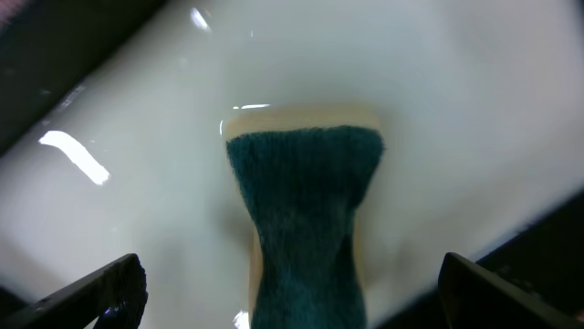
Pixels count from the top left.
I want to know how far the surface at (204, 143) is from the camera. 11.7 cm
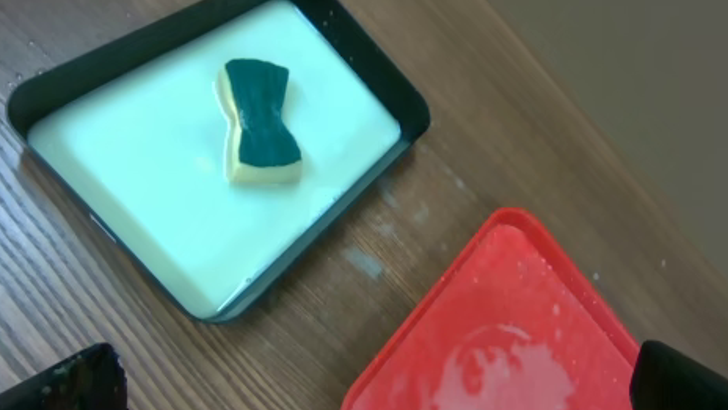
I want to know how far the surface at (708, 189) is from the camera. 58.8 cm
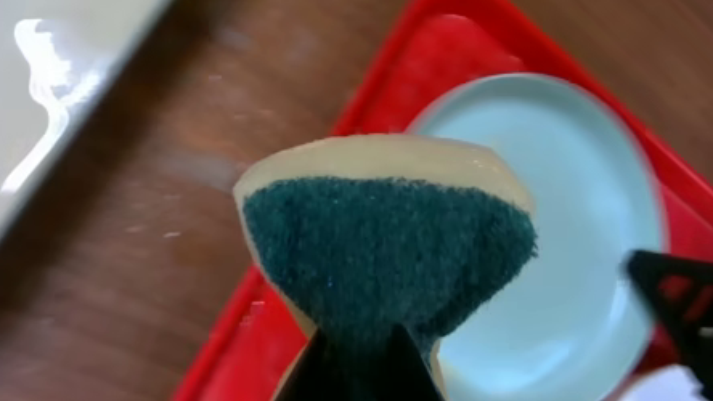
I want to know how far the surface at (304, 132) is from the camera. 25.3 cm
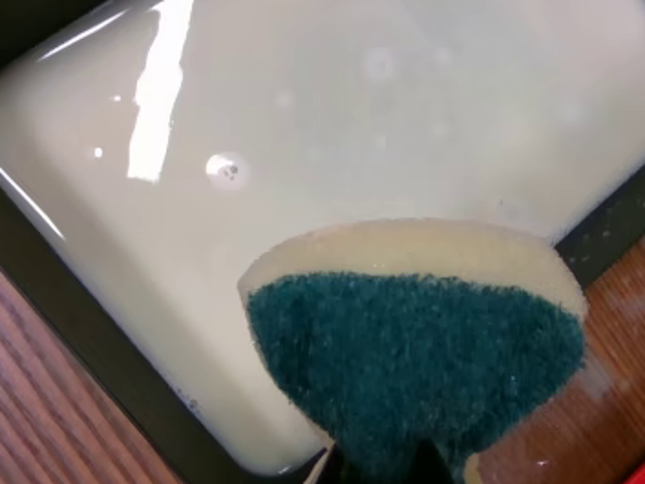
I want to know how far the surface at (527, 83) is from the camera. 23.5 cm
